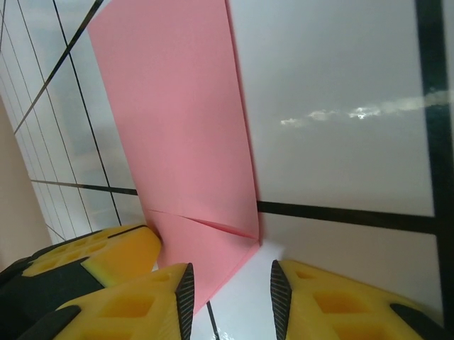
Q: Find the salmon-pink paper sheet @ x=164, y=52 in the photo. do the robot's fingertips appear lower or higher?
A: In the photo, the robot's fingertips appear lower than the salmon-pink paper sheet @ x=164, y=52.
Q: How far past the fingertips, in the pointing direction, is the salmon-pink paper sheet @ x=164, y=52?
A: About 49 mm along the axis.
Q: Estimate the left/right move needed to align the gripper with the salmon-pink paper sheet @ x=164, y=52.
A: That's 26 mm to the left.
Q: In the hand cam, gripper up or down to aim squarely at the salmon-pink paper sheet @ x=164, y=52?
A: Up.
